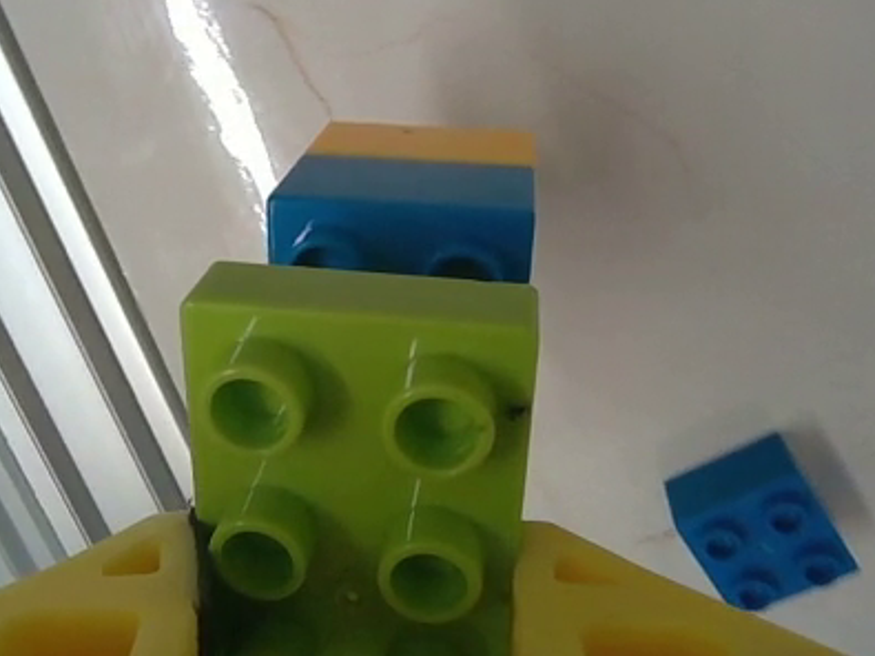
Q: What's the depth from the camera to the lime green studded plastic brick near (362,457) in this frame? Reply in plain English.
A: From the viewpoint of this photo, the lime green studded plastic brick near (362,457) is 77 mm away.
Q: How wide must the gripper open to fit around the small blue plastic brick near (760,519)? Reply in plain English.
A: The estimated width of the small blue plastic brick near (760,519) is 32 mm.
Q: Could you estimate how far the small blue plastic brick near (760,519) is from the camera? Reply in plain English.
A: The range from the camera to the small blue plastic brick near (760,519) is 204 mm.
